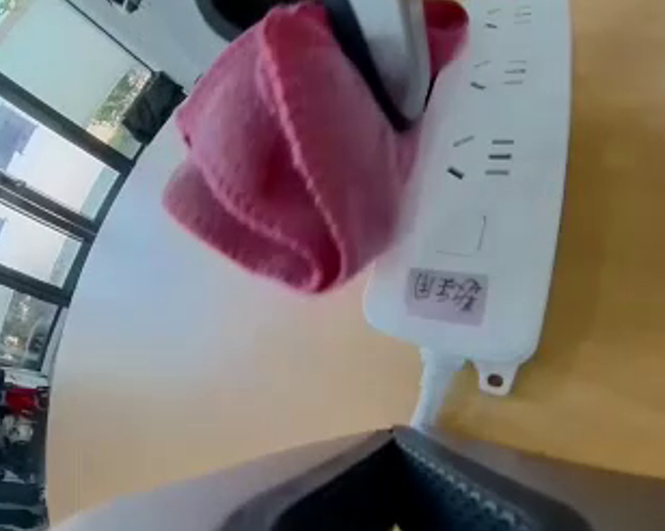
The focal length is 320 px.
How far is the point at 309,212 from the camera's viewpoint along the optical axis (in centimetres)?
8.6

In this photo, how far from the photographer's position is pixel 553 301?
0.104m

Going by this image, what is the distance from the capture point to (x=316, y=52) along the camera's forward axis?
0.083m

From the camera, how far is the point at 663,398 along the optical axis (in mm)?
69

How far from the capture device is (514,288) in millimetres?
101

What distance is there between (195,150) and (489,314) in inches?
4.11

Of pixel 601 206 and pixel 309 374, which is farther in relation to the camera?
pixel 309 374

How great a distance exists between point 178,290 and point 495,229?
0.753ft

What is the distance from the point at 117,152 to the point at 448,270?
375.9 centimetres

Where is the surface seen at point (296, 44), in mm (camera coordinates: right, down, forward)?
(-11, -60, 80)

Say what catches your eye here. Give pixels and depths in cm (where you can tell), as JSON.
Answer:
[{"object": "cloth", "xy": [283, 158], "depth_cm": 8.3}, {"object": "cord", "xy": [426, 389]}, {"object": "strip", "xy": [482, 169]}]

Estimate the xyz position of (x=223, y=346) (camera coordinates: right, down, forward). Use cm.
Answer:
(-6.6, 4.8, 19.4)

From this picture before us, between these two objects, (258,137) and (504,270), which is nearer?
(258,137)

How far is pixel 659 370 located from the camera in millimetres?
73

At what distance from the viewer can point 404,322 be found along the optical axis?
0.114m

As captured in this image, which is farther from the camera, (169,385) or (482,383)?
(169,385)

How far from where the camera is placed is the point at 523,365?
103 mm

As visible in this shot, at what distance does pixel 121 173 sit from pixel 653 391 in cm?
380.4
